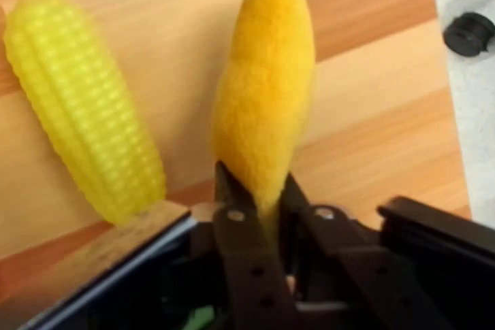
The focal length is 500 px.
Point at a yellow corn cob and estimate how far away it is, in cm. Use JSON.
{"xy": [59, 56], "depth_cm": 16.3}
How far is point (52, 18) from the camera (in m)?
0.164
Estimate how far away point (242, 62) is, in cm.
16.1
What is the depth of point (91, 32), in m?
0.171
